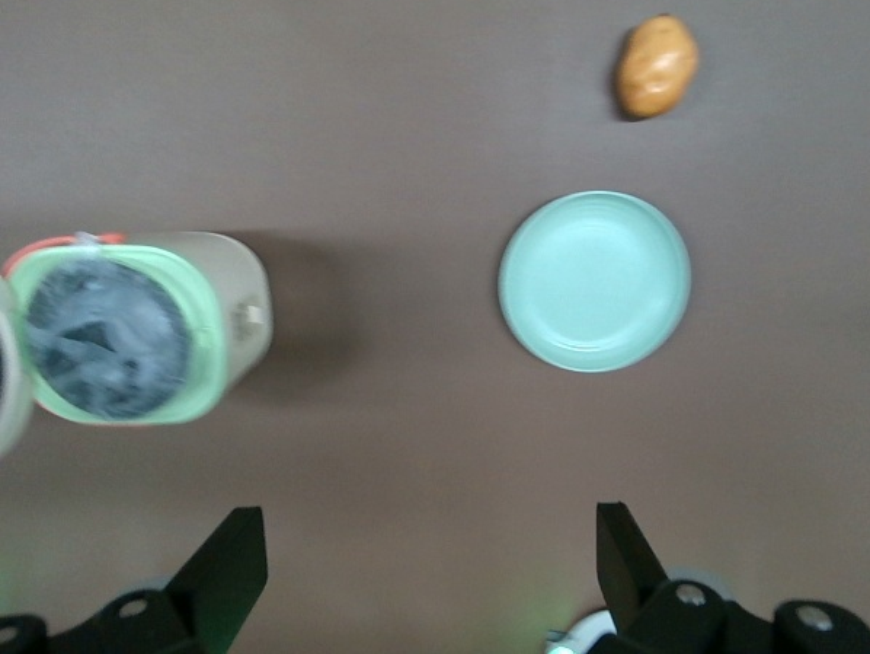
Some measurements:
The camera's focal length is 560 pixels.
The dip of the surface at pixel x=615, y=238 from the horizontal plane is 2°.
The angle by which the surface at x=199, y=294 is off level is 60°.
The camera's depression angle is 73°.
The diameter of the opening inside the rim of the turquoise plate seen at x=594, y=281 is 18.6 cm.
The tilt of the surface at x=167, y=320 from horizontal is 11°.
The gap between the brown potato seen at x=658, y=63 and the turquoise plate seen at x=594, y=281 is 7.6 cm.
